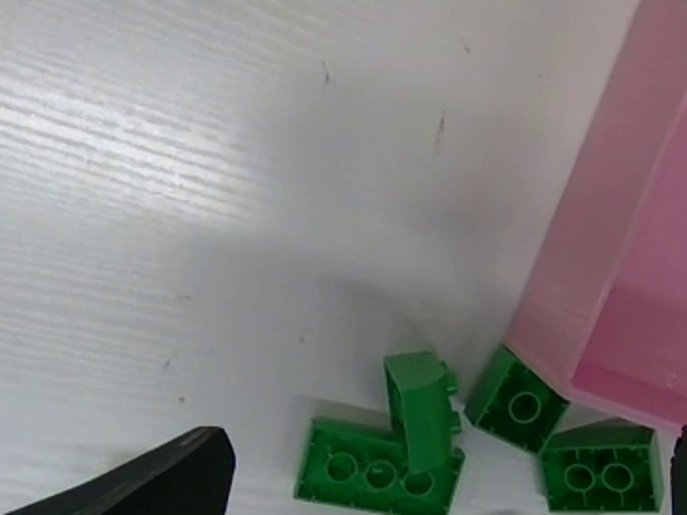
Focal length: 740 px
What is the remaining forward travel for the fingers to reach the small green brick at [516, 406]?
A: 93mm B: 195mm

A

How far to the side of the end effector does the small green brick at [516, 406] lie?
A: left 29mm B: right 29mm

B

